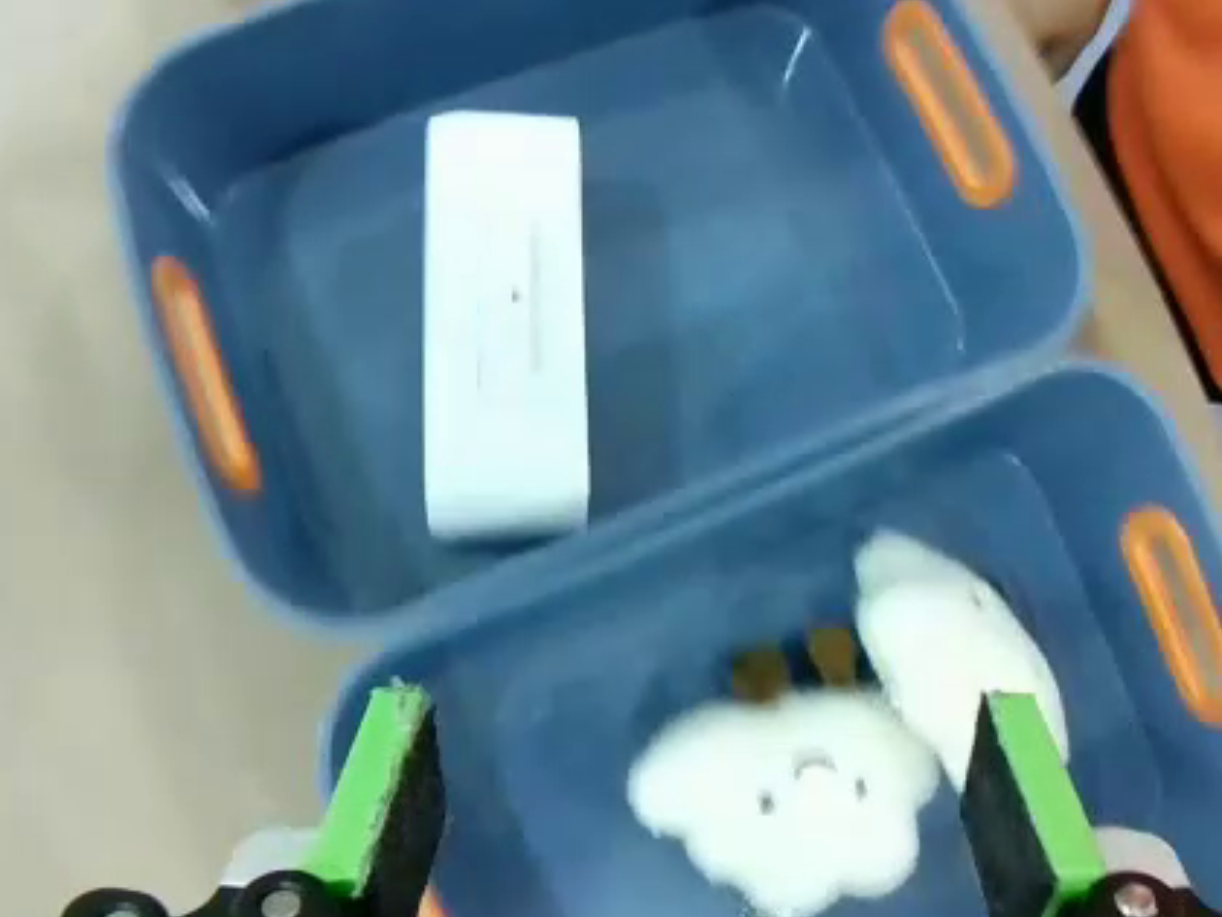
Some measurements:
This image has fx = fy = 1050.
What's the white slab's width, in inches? Close to 1.8 inches.
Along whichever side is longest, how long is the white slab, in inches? It comes to about 5.1 inches.
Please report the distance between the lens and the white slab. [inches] Its depth is about 11.9 inches.
